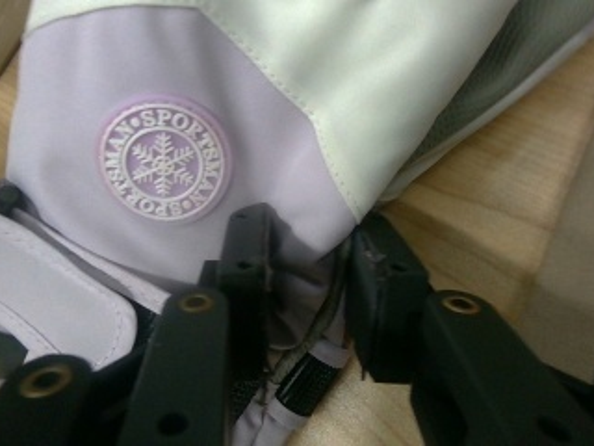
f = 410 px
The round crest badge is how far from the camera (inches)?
3.6 inches

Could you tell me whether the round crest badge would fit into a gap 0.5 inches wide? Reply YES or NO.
NO

